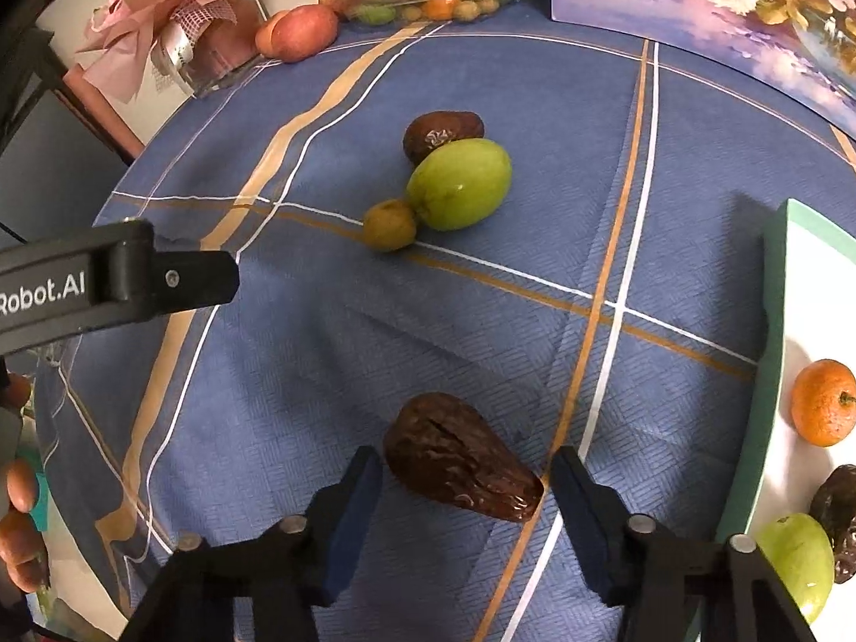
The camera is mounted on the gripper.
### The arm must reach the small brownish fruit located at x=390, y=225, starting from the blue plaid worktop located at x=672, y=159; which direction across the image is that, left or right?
left

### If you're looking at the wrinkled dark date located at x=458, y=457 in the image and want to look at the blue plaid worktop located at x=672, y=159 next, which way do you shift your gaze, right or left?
right

